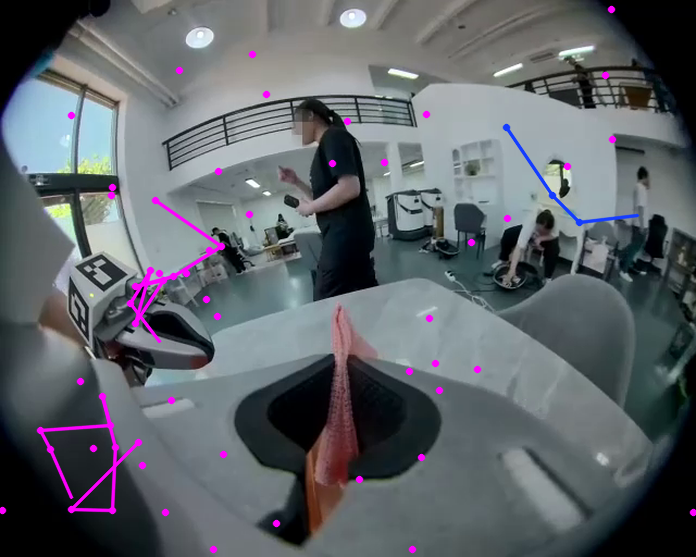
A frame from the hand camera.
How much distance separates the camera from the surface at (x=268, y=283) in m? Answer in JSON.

{"estimate_m": 2.64}

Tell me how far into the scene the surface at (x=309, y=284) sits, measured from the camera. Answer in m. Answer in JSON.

{"estimate_m": 2.29}

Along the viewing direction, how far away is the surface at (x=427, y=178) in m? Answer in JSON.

{"estimate_m": 3.45}

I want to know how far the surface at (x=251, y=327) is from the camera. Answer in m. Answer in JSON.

{"estimate_m": 0.37}

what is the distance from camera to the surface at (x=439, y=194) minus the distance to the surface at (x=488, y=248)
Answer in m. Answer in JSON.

{"estimate_m": 0.93}

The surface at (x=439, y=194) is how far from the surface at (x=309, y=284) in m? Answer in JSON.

{"estimate_m": 3.36}

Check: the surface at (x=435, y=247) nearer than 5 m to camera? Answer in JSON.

{"estimate": true}

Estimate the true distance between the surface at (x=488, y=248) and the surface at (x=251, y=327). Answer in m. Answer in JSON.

{"estimate_m": 3.29}

